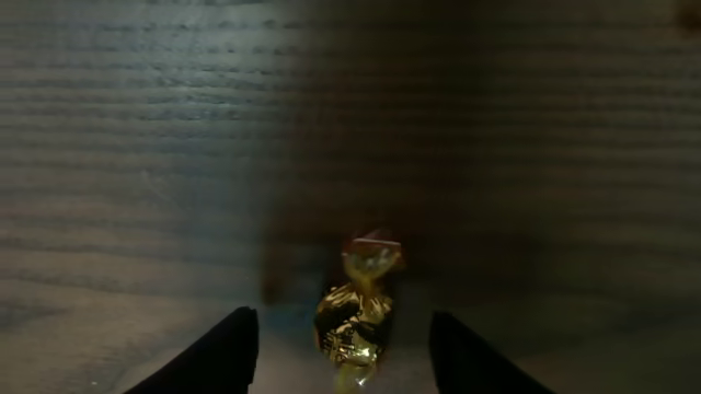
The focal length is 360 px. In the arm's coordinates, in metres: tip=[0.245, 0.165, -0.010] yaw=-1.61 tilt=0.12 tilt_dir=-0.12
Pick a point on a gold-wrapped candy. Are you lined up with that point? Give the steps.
Gold-wrapped candy: at (354, 310)
Spot straight below the gripper: (349, 310)
Gap right in the image ≈ 0.001 m
Gap up in the image ≈ 0.008 m
Image right, in the arm's axes = (cos(yaw), sin(yaw)) = (cos(-1.61), sin(-1.61)) = (-0.039, -0.999)
Image up, in the arm's axes = (-sin(yaw), cos(yaw)) = (0.999, -0.039)
Move = gap right × image right + gap up × image up = 0.001 × (-0.039, -0.999) + 0.008 × (0.999, -0.039) = (0.008, -0.001) m
Target = tip + move = (0.245, 0.165) + (0.008, -0.001) = (0.253, 0.164) m
Distance to move = √(0.008² + (-0.001)²) = 0.008 m
Lined up (within 0.02 m)? 0.008 < 0.02, so yes
